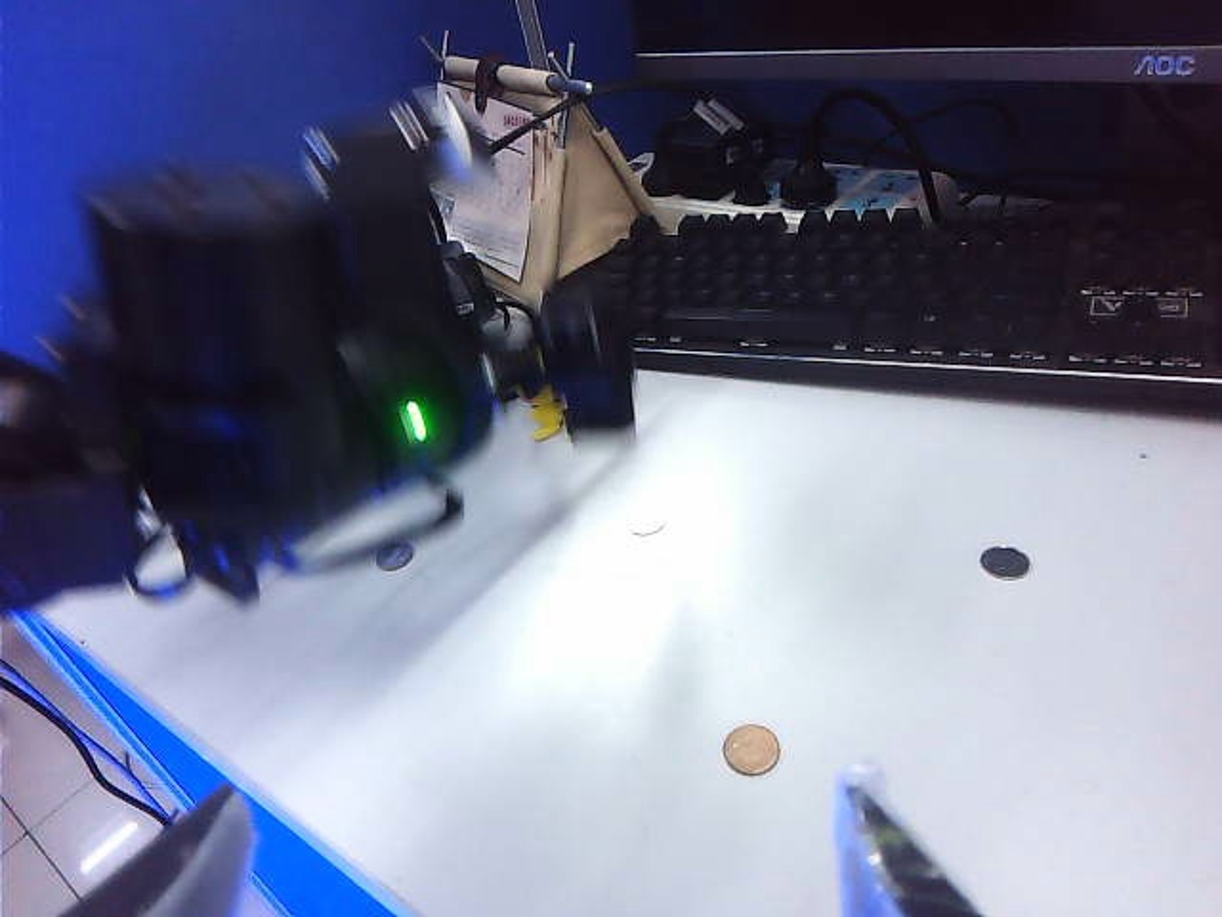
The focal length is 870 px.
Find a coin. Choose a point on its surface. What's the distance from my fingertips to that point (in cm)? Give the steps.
Where the fingertips would meet: at (540, 794), depth ≈ 9.6 cm
Coin: at (749, 749), depth ≈ 31.8 cm
Ahead = object depth − fingertip depth = 31.8 − 9.6 = 22.2 cm
Right of the fingertips ≈ 5.5 cm
Down from the fingertips ≈ 7.0 cm
Total distance = √(ahead² + right² + down²) = √(22.2² + 5.5² + 7.0²) = 23.9 cm
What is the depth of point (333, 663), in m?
0.394
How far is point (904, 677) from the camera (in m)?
0.330
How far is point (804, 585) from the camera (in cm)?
37.6
